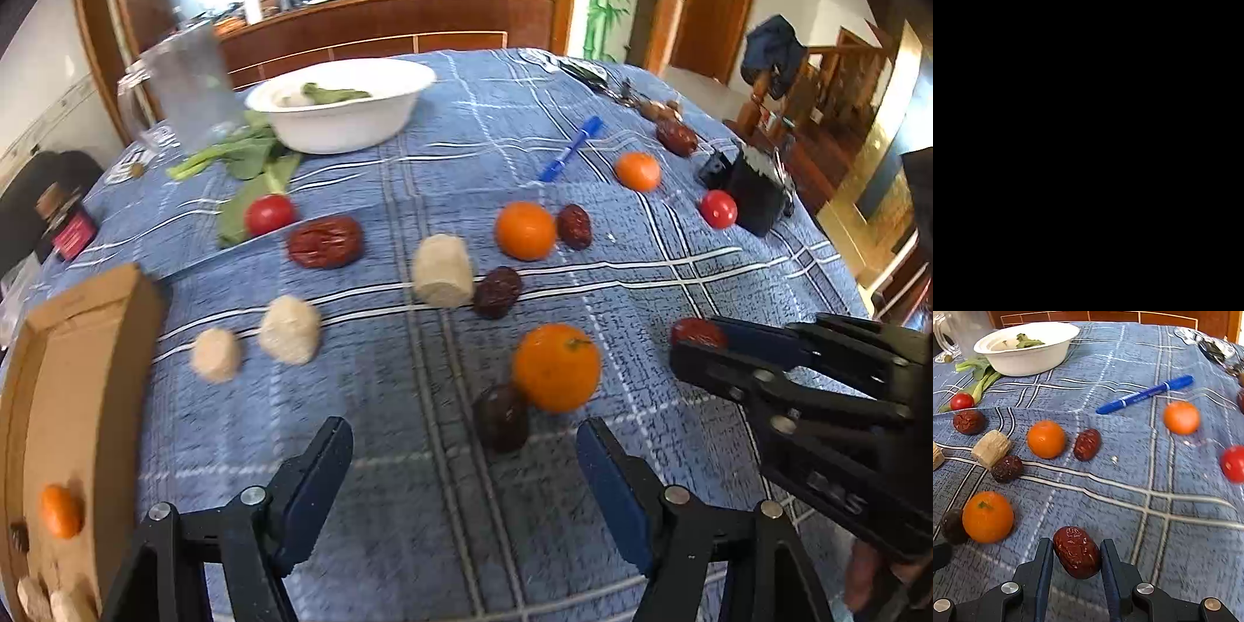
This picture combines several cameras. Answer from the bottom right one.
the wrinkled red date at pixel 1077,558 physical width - 21 millimetres
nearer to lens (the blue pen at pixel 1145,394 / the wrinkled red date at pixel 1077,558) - the wrinkled red date
